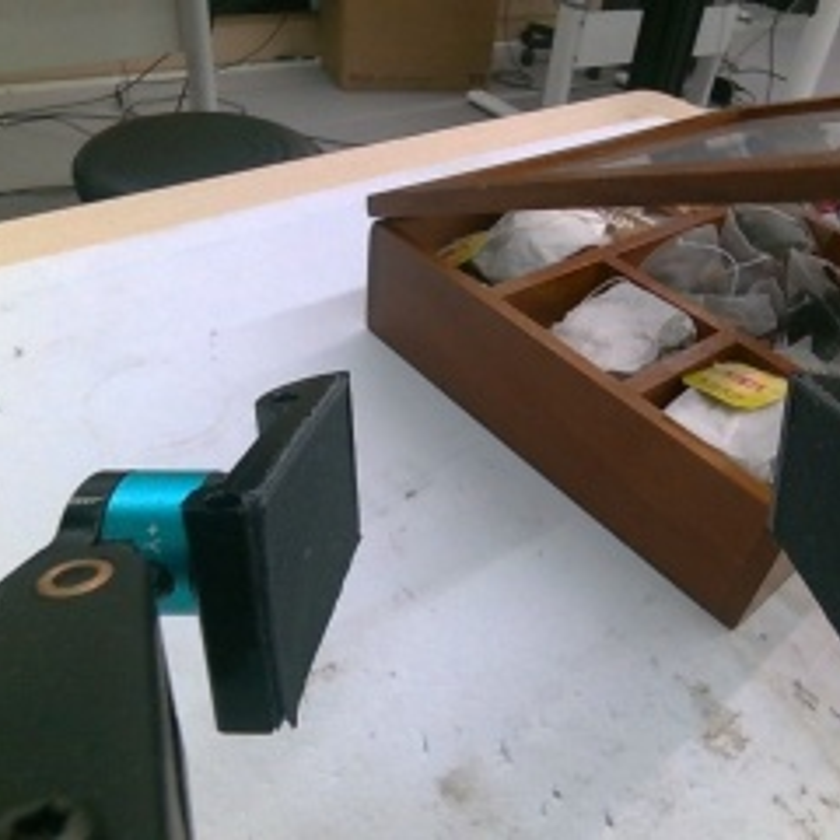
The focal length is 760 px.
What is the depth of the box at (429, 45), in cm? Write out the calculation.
True size ≈ 54.6 cm
Opposite edges: (323, 45), (491, 45)
Size in the image = 491 - 323 = 168 px
Distance from the camera = focal length · true size / size in the image = 760 · 54.6 / 168 = 247.0 cm
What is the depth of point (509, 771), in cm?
19.5
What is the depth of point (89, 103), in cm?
213.5
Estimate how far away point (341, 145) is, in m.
2.14
